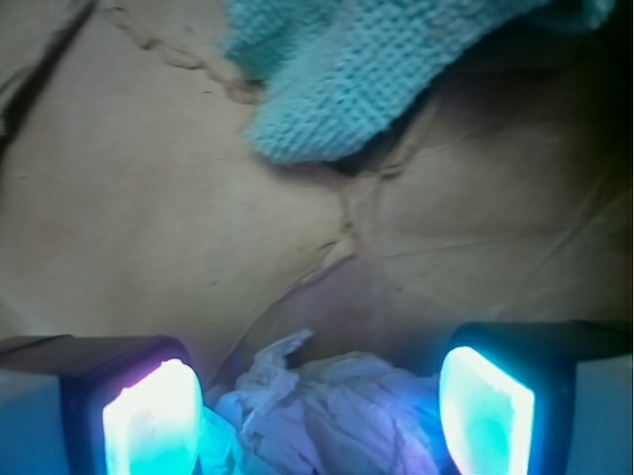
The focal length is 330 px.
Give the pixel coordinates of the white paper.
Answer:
(338, 410)

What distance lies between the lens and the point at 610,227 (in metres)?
0.077

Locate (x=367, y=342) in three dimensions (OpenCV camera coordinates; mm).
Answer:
(19, 29, 95)

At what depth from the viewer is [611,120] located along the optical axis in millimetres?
75

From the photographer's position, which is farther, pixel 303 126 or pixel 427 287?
pixel 427 287

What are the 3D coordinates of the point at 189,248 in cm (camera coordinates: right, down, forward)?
(-3.3, 0.2, 9.6)

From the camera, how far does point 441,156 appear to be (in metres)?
0.082

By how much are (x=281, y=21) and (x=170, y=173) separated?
50 mm

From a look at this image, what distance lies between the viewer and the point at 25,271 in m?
0.100

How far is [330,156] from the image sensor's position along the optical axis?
0.244ft

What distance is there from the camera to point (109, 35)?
0.296ft

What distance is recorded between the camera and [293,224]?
94 mm

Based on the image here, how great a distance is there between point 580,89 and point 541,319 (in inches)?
2.39

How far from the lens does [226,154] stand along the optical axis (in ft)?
0.304

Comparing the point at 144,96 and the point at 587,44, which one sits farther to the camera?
the point at 144,96

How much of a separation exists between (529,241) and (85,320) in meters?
0.134

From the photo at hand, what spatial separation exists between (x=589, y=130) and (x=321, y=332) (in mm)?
90
